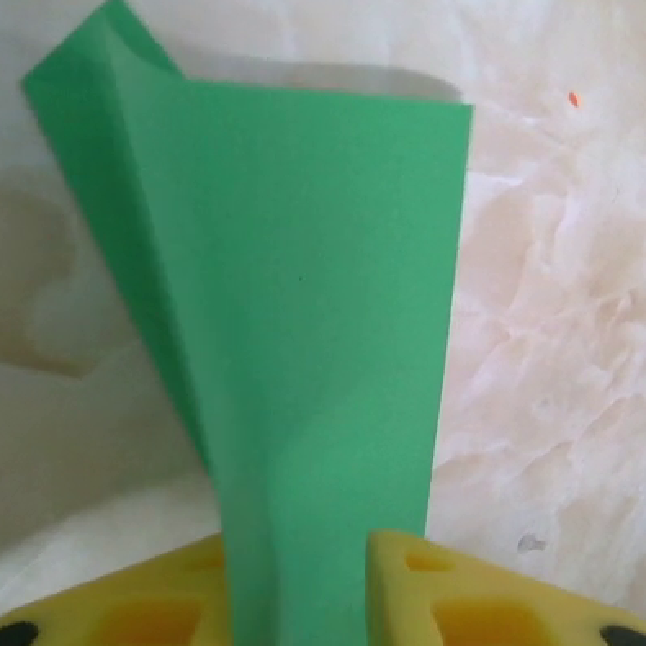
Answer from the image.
Q1. How far does the camera sit from the green paper located at x=277, y=228, in centimetres?
A1. around 10.4 cm

Q2. Left/right offset of the green paper located at x=277, y=228 with respect to the end effector, in centimetres?
A2. 0.7 cm to the left

Q3. wrist cam: the green paper located at x=277, y=228 above or below the jaws' center line, how far
Measure in centimetres.
A3. 4.0 cm up

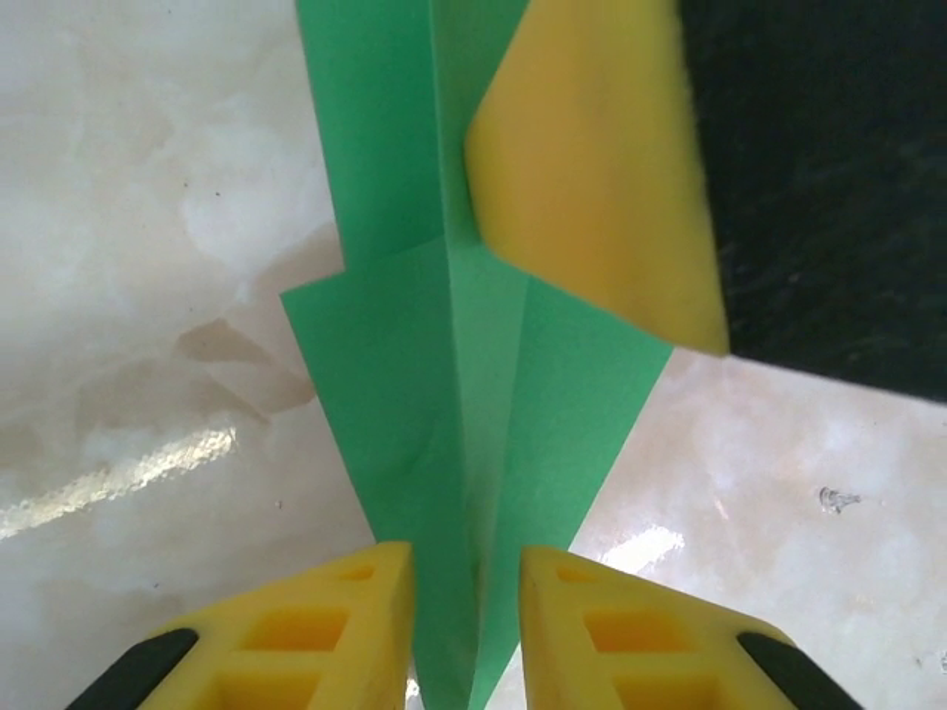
Q4. How far does the camera sit from the scuffed black slab located at x=820, y=96, in centimetres?
A4. around 3.2 cm

Q5. Left/right offset of the green paper located at x=481, y=395 with respect to the end effector, in centimetres?
A5. 0.2 cm to the right

Q6. wrist cam: the green paper located at x=481, y=395 above or below the jaws' center line, how far
Measure in centimetres.
A6. 1.8 cm up

